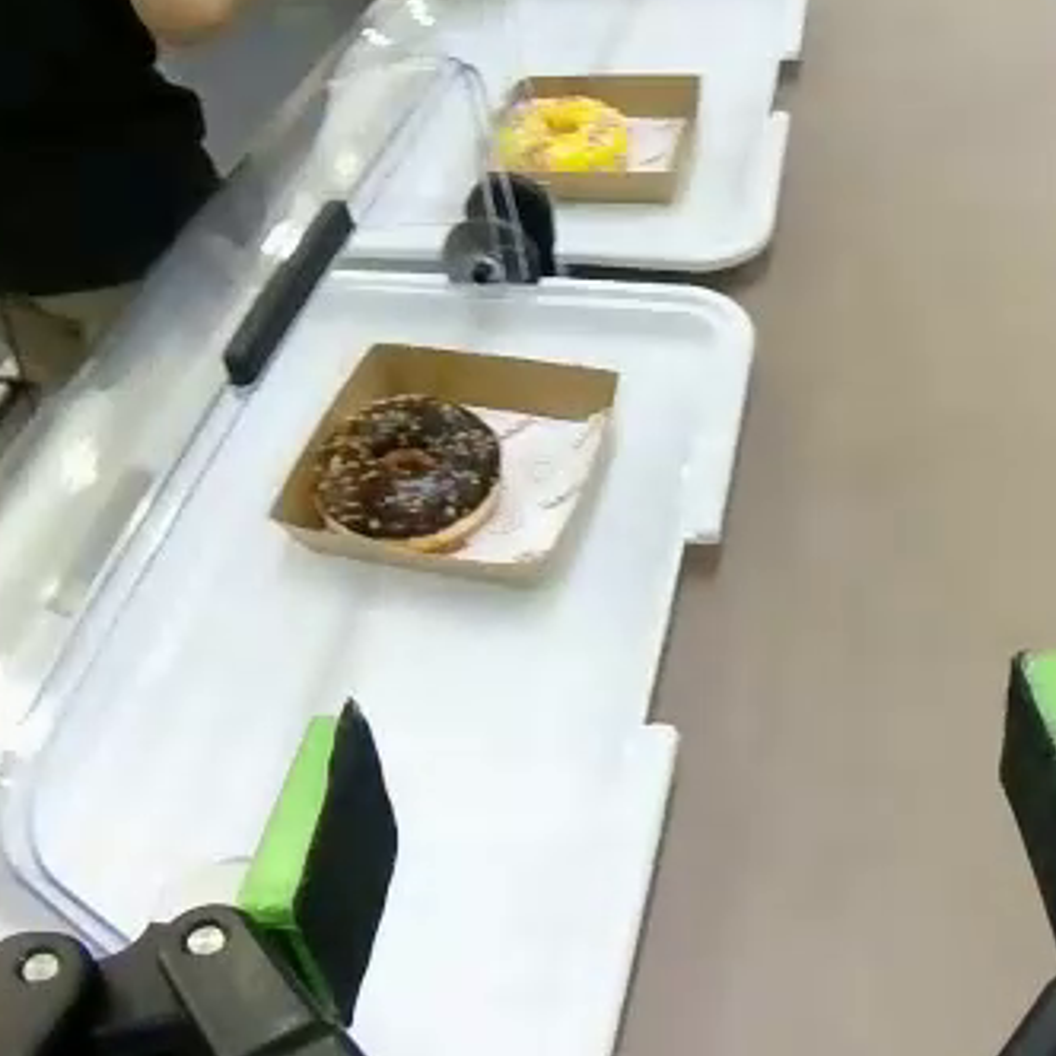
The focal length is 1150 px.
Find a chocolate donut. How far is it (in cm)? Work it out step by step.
Position in the image: (405, 469)
Edge pixels: (313, 467), (500, 467)
Size in the image = 500 - 313 = 187 px
Actual size ≈ 9.4 cm
Depth = focal length × actual size / size in the image = 1150 × 9.4 / 187 = 57.8 cm
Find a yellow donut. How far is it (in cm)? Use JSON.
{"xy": [564, 135], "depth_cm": 77.6}
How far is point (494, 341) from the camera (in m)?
0.648
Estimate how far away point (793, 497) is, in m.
0.558
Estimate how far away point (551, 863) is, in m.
0.418
